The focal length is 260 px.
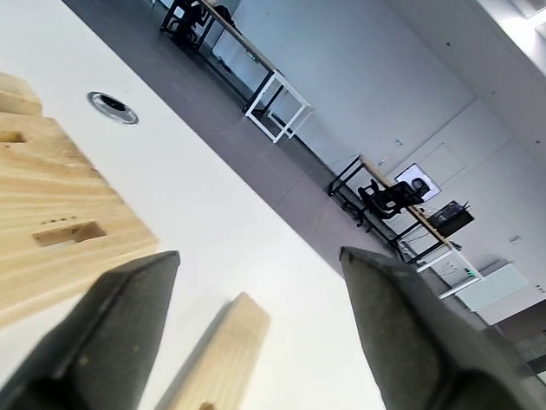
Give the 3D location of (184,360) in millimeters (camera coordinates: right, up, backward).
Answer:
(-58, -101, -165)

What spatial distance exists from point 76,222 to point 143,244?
4.3 centimetres

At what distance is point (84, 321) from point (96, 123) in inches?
11.55

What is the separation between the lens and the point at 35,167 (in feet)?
0.58

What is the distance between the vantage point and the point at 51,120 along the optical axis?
22.0cm

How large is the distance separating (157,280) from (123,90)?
374mm

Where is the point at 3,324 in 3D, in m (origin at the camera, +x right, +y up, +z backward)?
(-0.134, -0.059, -0.122)

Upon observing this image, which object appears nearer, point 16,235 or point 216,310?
point 16,235

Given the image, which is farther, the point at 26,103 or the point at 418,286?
the point at 26,103

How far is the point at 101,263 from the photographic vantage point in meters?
0.16

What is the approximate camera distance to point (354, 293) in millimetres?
89

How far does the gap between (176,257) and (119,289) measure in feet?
0.11

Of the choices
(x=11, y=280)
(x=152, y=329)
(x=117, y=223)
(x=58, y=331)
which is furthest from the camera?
(x=117, y=223)

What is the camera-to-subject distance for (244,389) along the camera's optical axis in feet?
0.53

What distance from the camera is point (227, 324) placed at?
0.19m

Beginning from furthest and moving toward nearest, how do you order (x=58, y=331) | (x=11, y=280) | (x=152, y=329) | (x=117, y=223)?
(x=117, y=223) > (x=11, y=280) > (x=152, y=329) > (x=58, y=331)

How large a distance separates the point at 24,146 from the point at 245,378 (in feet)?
0.72

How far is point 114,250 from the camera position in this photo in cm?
17.3

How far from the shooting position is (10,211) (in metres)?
0.15

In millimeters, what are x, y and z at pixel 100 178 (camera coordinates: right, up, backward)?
(-136, 20, -209)

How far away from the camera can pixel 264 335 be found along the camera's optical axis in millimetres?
205

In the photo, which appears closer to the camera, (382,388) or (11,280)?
(382,388)

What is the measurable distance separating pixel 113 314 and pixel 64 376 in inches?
0.62
